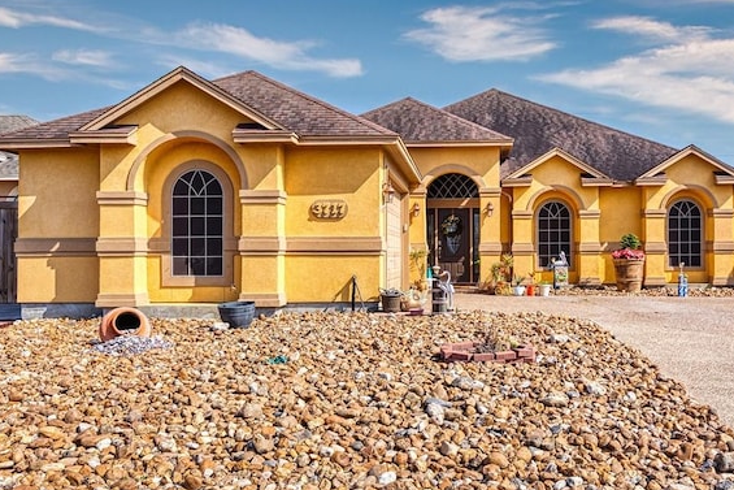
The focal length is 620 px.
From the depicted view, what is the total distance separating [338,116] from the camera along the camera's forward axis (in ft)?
37.3

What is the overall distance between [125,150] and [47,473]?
7.55 m

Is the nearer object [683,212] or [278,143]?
[278,143]

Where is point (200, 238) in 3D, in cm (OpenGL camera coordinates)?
(-298, 12, -1113)

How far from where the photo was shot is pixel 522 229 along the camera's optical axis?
17207mm

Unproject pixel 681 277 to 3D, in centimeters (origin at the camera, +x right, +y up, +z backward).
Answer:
(823, -85, -1601)

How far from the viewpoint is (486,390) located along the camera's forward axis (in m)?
5.78

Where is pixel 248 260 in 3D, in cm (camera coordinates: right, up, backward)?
(-203, -27, -1068)

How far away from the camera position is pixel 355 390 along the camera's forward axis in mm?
5839

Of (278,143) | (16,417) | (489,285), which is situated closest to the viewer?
(16,417)

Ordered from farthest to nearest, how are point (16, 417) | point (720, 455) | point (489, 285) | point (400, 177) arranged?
point (489, 285) → point (400, 177) → point (16, 417) → point (720, 455)

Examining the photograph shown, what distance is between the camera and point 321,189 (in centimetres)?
1099

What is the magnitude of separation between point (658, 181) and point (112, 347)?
14.5 meters

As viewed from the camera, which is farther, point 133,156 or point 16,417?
point 133,156

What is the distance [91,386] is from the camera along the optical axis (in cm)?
609

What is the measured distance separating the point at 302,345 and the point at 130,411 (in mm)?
2855

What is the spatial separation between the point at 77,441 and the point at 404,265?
11435 millimetres

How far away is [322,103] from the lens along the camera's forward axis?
12078 mm

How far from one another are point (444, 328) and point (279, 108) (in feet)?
18.1

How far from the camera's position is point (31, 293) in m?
11.3

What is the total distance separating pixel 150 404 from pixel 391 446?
89.0 inches

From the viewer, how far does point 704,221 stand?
17131 millimetres

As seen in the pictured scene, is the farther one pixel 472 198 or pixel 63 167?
pixel 472 198
